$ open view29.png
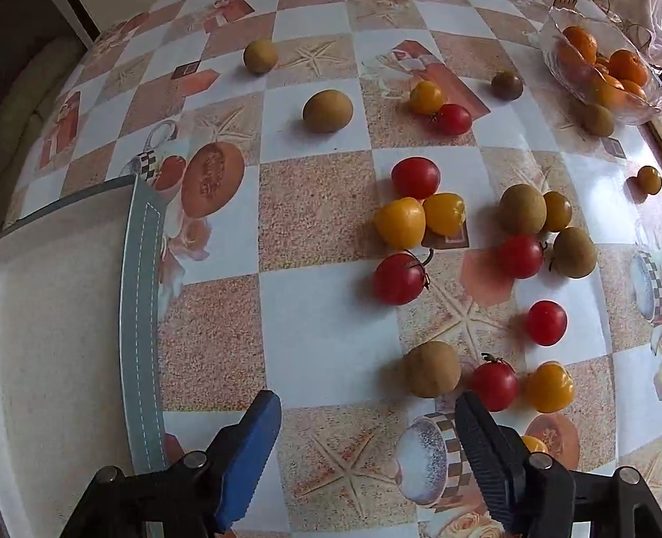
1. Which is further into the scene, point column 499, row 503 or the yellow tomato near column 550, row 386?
yellow tomato near column 550, row 386
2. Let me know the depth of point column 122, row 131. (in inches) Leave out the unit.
8.3
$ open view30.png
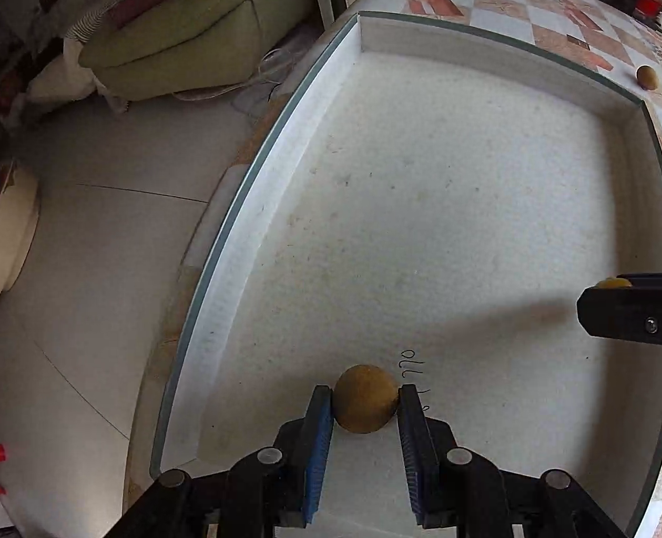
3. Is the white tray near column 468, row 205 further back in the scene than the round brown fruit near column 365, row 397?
Yes
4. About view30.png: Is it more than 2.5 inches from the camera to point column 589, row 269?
Yes
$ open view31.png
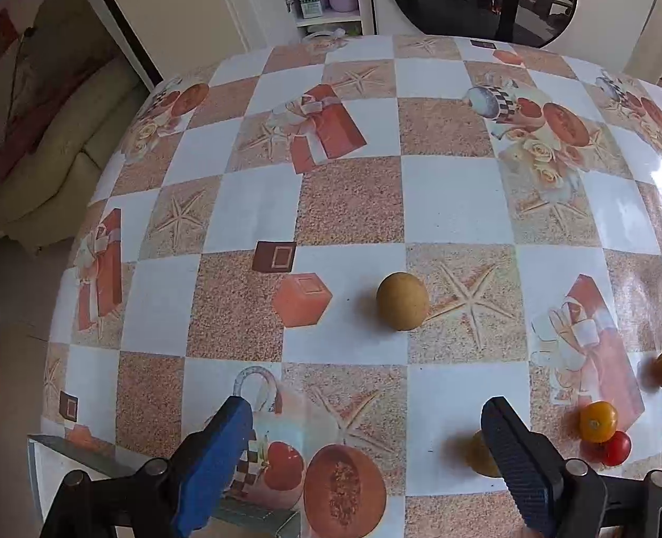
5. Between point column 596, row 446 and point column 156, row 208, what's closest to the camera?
point column 596, row 446
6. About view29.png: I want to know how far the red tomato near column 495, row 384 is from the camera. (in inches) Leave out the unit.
4.6
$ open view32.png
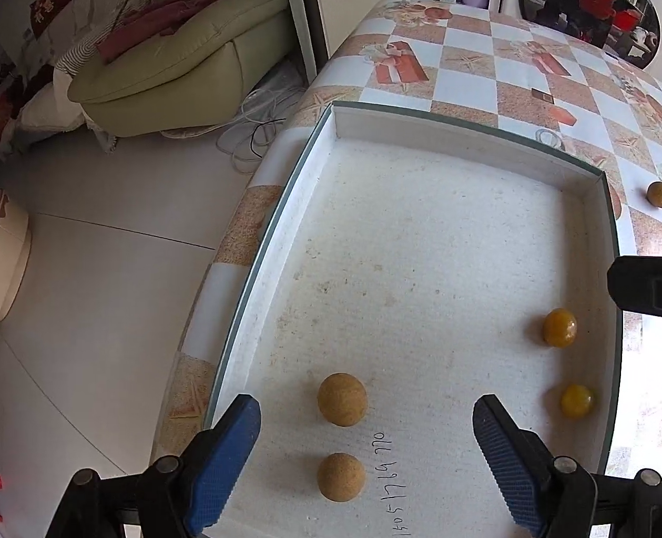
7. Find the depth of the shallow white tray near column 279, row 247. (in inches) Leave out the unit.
7.8
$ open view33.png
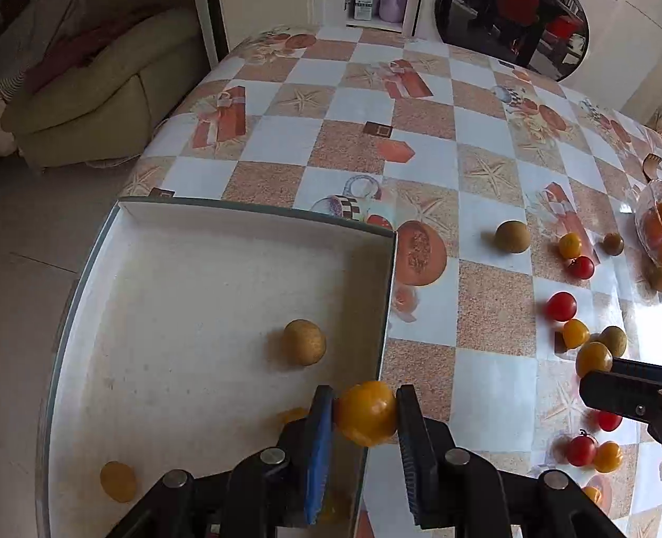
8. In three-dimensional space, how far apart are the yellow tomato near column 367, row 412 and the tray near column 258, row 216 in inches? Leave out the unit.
5.8
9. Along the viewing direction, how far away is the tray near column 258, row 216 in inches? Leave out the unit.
8.2
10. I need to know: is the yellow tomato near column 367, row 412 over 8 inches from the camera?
No
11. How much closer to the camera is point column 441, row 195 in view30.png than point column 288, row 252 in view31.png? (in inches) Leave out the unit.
1.4
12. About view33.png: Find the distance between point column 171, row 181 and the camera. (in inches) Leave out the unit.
10.3
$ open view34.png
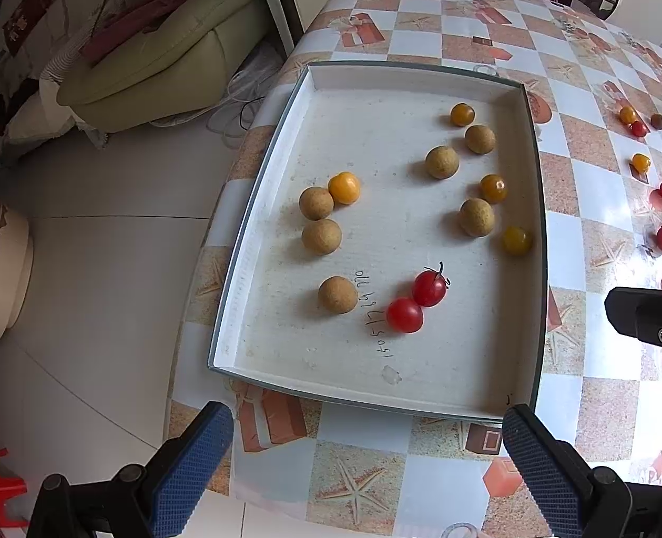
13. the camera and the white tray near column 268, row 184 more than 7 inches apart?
Yes
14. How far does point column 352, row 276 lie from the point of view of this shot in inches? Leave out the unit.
9.1
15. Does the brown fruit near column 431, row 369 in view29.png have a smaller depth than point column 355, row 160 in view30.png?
Yes
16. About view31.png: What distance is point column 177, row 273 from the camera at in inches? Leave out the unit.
7.9
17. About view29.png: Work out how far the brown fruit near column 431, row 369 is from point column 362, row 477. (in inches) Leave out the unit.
2.5
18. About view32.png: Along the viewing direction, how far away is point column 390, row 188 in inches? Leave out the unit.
8.7
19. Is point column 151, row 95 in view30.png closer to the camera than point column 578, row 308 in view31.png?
No
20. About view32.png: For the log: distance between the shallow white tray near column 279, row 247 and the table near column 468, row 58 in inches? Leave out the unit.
12.4
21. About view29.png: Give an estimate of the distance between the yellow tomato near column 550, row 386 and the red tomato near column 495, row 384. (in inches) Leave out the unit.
1.1
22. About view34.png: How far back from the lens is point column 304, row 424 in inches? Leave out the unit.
8.2
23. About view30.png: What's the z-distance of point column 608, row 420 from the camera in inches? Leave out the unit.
3.9
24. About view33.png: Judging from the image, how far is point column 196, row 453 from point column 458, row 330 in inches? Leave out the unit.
7.4
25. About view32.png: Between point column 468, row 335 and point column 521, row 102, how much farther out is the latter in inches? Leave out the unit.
3.3
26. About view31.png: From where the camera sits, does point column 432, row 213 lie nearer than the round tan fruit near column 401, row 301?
No
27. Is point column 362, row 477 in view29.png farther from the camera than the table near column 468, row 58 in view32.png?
No
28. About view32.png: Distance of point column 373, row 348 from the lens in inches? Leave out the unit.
6.9
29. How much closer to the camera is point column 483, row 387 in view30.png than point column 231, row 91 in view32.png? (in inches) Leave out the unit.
30.0
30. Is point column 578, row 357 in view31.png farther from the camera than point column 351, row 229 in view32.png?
No
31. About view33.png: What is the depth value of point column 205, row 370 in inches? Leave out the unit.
7.4
